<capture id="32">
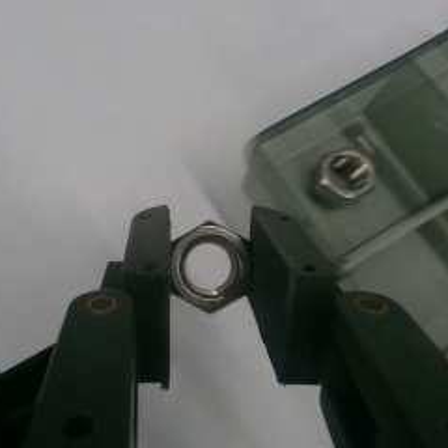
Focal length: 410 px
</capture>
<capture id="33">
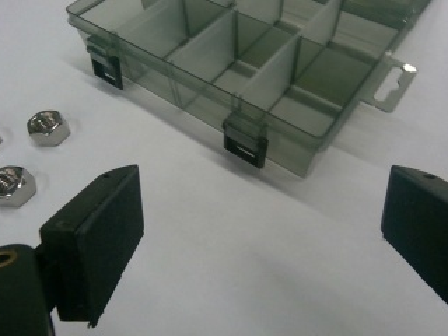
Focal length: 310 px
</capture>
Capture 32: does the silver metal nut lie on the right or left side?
right

